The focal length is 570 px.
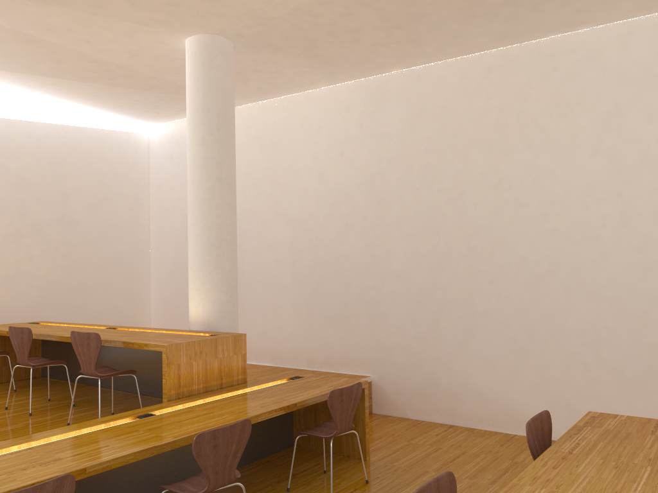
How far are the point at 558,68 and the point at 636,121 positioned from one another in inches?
31.3

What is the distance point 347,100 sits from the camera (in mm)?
6111

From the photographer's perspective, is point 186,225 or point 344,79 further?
point 186,225

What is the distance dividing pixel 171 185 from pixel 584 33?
540cm

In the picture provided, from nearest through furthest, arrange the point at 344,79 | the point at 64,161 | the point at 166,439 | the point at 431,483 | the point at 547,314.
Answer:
the point at 431,483
the point at 166,439
the point at 547,314
the point at 344,79
the point at 64,161

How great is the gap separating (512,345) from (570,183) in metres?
1.47

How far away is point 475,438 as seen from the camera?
486cm

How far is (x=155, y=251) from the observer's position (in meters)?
8.03

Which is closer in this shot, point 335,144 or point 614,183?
point 614,183

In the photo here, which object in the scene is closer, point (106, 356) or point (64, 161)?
point (106, 356)

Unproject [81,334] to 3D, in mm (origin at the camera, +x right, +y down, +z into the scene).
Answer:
(-1765, 630, 4061)

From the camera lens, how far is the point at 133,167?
26.1 ft

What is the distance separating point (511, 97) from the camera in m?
5.05

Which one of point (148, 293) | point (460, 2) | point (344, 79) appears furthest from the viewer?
point (148, 293)

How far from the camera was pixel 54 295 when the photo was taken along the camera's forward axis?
6967 millimetres

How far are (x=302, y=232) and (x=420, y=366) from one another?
2.00m

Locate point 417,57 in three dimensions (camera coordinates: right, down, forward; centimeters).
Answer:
(84, -179, 539)

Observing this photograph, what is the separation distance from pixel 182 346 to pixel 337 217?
2658 mm

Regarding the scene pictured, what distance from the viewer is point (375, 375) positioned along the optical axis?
5822 millimetres

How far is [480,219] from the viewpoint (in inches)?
205

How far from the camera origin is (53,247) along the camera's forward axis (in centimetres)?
697

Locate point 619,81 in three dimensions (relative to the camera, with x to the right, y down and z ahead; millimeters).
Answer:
(2314, -1312, 4535)

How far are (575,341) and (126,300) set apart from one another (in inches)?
224
